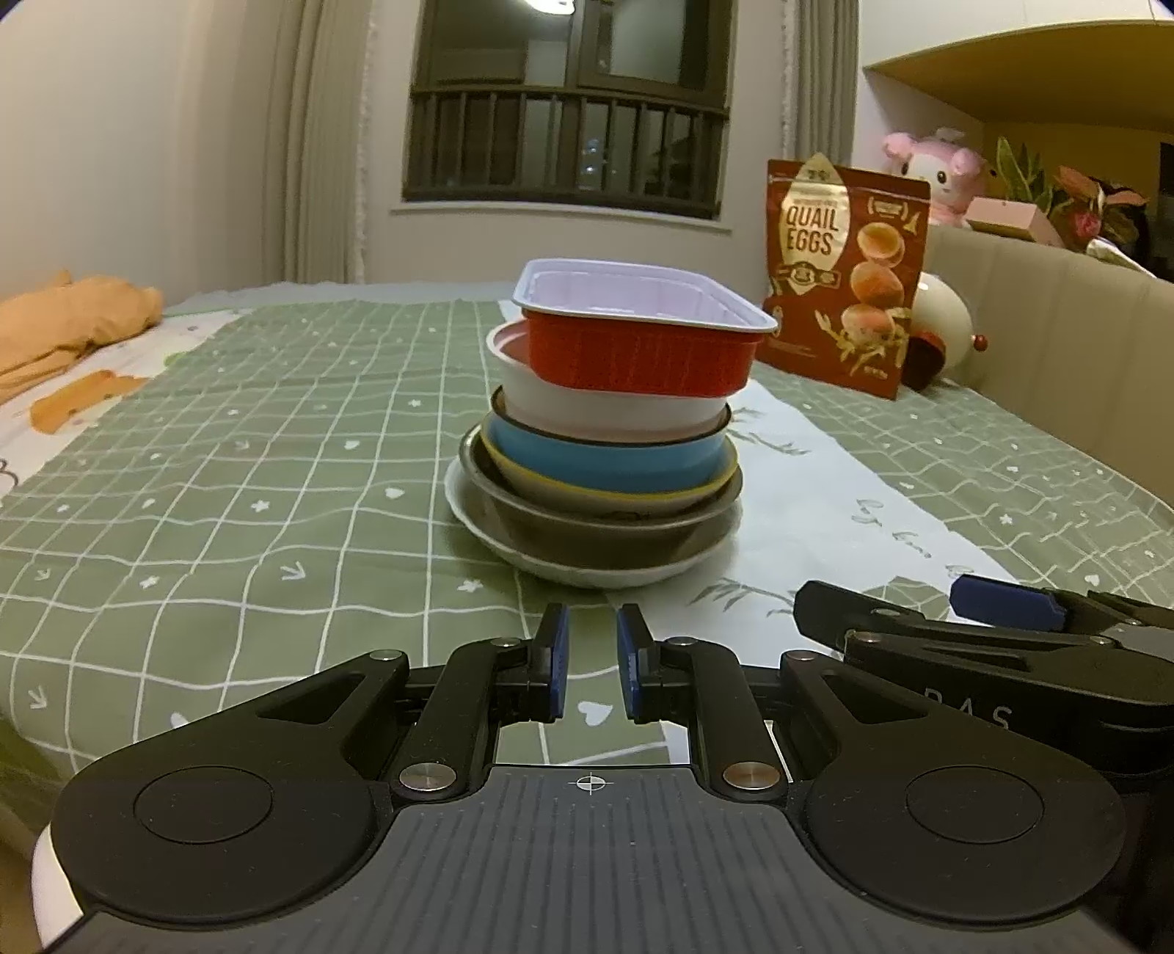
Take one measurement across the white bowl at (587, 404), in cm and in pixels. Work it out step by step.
True span ≈ 10.1 cm
Opposite edges: (499, 366), (690, 435)
Apparent span = √((690 - 499)² + (435 - 366)²) = 203 px
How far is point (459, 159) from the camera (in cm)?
205.7
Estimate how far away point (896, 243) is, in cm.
68.0
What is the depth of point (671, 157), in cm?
214.8
